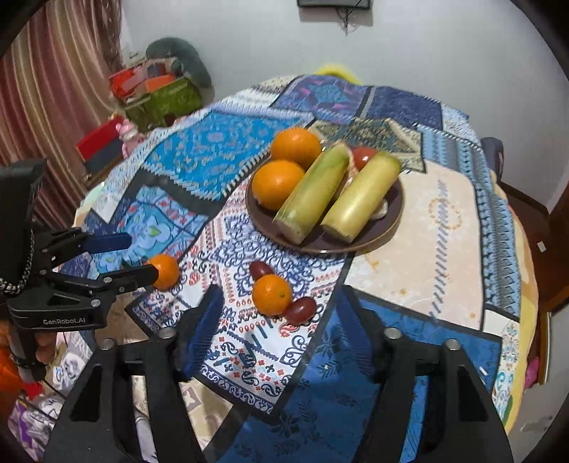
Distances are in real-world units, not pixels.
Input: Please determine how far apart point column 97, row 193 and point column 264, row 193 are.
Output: Approximately 702 millimetres
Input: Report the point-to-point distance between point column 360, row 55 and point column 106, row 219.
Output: Approximately 1368 millimetres
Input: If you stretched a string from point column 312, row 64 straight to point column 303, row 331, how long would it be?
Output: Approximately 1396 millimetres
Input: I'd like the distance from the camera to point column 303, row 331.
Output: Approximately 167 millimetres
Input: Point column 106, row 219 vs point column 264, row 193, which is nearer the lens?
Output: Point column 264, row 193
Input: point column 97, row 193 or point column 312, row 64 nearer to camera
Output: Point column 97, row 193
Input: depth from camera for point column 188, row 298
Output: Approximately 197 millimetres
